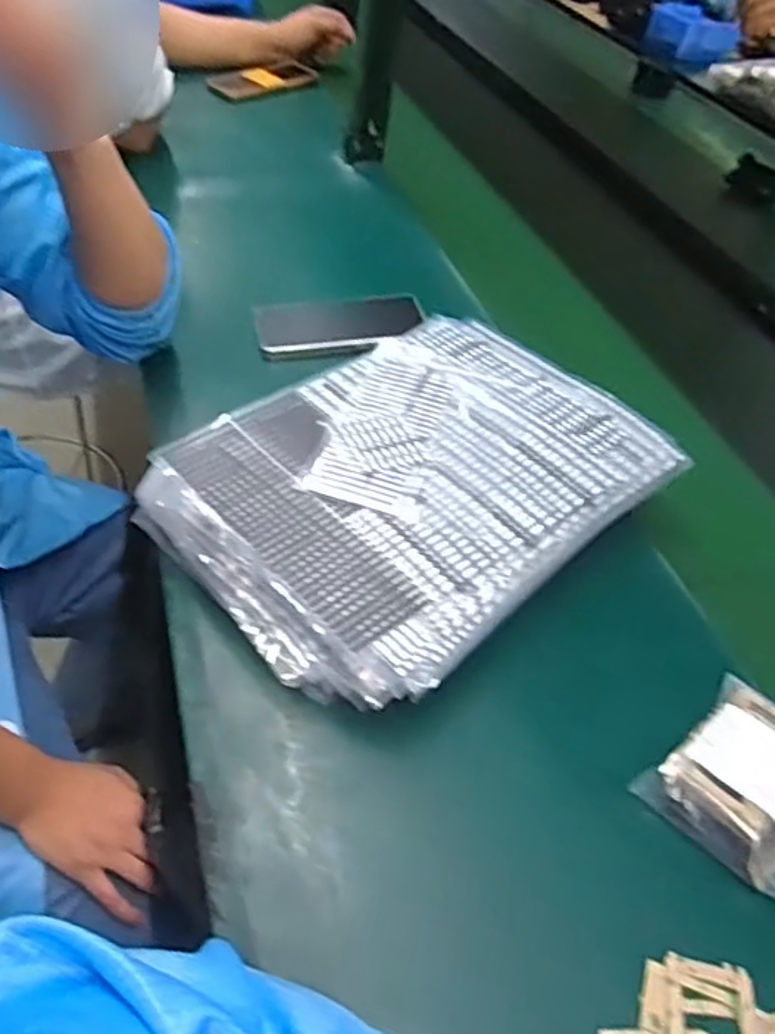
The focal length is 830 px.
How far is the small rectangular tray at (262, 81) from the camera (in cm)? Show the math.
Edges: (209, 90), (318, 71)
Physical size ≈ 16.9 cm
Size in the image = √((318 − 209)² + (90 − 71)²) = 111 px
Distance from the camera = focal length × physical size / size in the image = 830 × 16.9 / 111 = 126.4 cm
